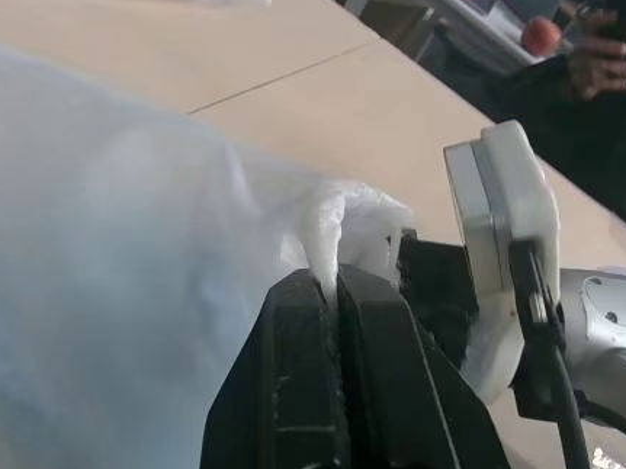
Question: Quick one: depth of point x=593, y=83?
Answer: 89.7 centimeters

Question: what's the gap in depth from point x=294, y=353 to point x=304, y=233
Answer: 3.2 centimeters

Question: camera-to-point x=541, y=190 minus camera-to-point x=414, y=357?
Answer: 7.4 centimeters

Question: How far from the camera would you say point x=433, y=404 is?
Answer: 6.2 centimeters

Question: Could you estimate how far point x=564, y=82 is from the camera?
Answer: 94.4 centimeters

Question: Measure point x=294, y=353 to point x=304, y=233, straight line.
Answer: 3.5 centimeters

